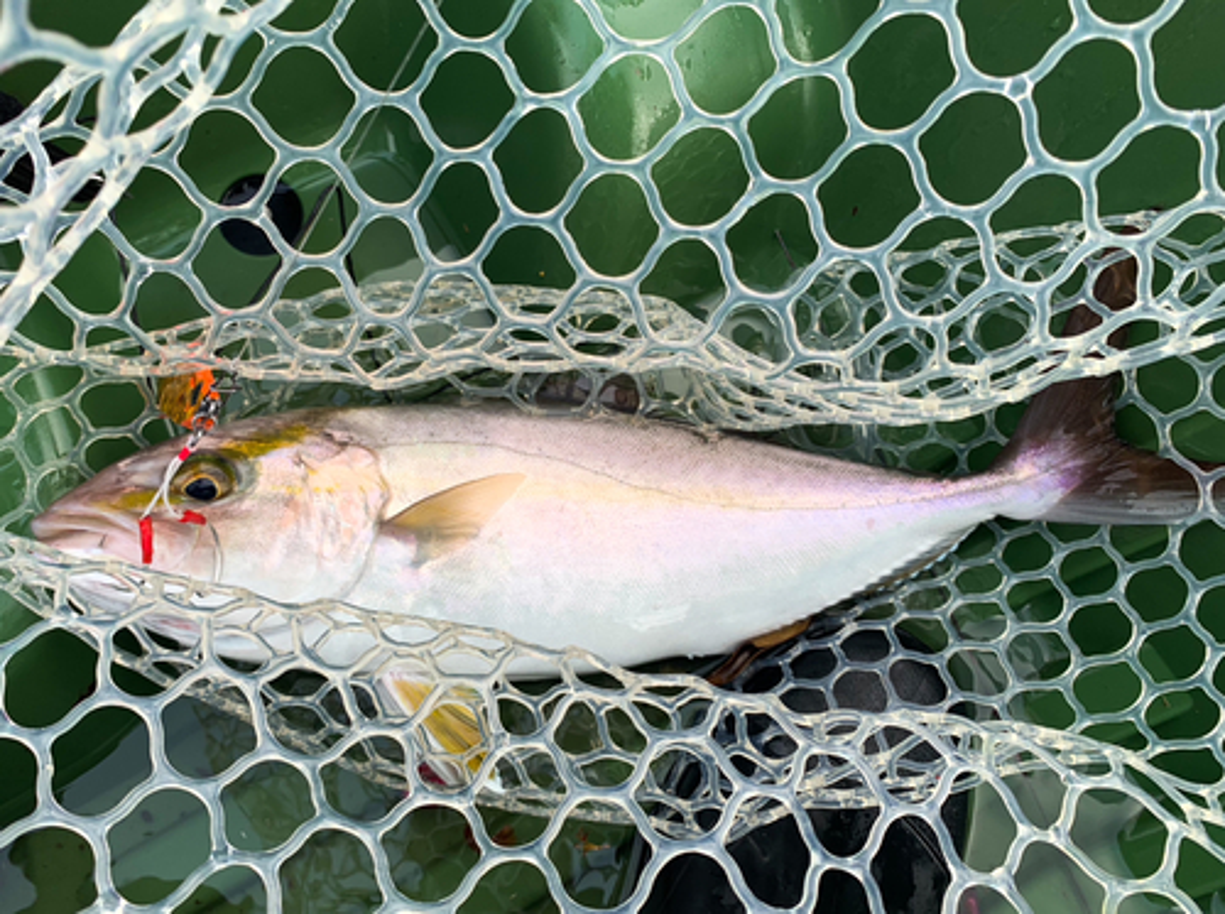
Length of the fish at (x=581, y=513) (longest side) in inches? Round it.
17 inches, roughly.
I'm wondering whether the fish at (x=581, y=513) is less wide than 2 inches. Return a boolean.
False
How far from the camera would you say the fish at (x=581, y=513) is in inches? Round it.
Approximately 15 inches.
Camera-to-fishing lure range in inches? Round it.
14 inches from the camera.
